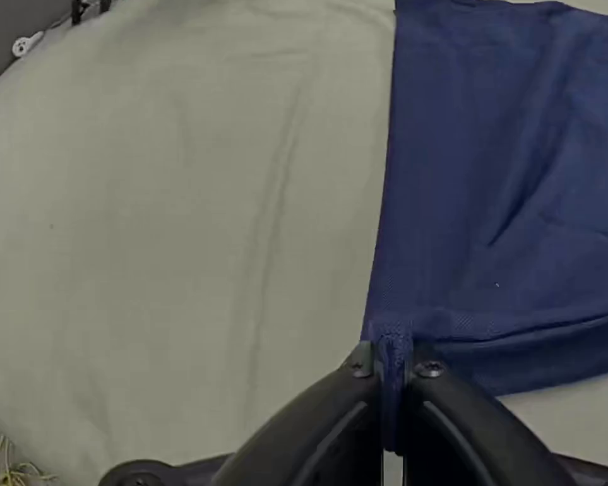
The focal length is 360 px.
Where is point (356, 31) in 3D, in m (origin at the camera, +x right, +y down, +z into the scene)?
(0.049, -0.233, 0.347)

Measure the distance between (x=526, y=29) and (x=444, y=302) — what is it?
31.6 cm

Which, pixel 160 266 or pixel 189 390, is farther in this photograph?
pixel 160 266

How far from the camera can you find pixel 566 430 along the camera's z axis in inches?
4.82

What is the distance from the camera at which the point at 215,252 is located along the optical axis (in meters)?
0.222

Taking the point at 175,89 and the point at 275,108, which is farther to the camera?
the point at 175,89

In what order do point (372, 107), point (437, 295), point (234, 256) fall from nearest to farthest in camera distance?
point (437, 295) < point (234, 256) < point (372, 107)

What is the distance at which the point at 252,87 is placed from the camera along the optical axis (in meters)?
0.321

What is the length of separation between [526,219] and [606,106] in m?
0.149

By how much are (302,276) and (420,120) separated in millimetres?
142

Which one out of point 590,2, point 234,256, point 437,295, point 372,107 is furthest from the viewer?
point 590,2

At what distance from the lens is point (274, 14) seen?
42.5 cm

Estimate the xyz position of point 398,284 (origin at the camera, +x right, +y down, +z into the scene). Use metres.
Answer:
(0.047, 0.022, 0.178)

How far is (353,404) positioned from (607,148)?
0.244 metres

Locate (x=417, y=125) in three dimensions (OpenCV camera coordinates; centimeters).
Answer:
(8.0, -8.4, 23.7)

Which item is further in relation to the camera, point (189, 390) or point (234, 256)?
point (234, 256)

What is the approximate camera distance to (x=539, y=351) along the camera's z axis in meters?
0.138

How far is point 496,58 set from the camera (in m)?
0.258

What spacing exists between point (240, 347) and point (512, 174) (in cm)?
18.7

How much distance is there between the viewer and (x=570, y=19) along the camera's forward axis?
267mm

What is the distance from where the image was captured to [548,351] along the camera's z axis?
13.6cm

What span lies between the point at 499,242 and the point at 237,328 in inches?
5.83

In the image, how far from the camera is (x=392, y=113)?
25.2 centimetres
